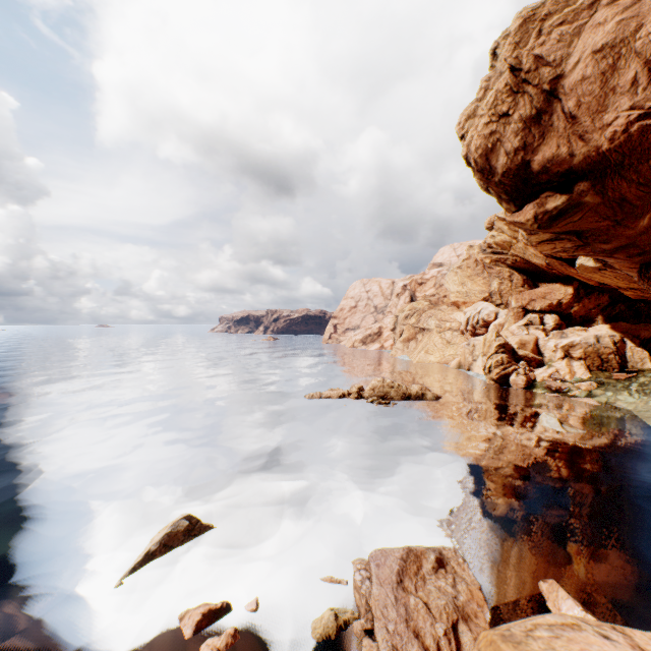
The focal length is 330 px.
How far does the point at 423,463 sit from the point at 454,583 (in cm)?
1265

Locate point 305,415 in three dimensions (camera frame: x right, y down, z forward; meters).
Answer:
(-2.10, 9.53, 34.47)

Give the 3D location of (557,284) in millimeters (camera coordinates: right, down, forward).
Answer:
(40746, -7222, 57062)

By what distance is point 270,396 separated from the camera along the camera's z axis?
42812 mm

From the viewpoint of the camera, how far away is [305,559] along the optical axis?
14.0 m

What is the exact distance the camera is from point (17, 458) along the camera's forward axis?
23875 mm

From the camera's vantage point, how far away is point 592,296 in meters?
55.0

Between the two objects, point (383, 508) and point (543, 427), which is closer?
point (383, 508)

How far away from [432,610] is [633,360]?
2104 inches

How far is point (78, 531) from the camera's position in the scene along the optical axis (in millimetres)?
15797

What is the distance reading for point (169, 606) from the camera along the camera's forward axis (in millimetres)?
11656

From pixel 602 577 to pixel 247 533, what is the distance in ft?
49.5

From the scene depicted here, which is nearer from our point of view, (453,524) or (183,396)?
(453,524)

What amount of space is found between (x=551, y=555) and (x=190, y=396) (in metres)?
39.7

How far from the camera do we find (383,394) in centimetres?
4081

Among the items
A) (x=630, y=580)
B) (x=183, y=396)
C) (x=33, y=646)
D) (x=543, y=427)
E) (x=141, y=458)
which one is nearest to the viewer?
(x=33, y=646)

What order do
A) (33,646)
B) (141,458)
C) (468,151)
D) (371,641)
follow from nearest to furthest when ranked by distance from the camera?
(371,641) < (33,646) < (141,458) < (468,151)

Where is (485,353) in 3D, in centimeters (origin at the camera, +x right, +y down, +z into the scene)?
(2592, 453, 5266)

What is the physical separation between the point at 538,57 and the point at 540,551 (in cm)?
2959

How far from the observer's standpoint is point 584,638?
252cm

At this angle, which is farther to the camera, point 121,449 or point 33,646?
point 121,449

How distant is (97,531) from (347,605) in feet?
41.1

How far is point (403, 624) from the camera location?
30.8 ft
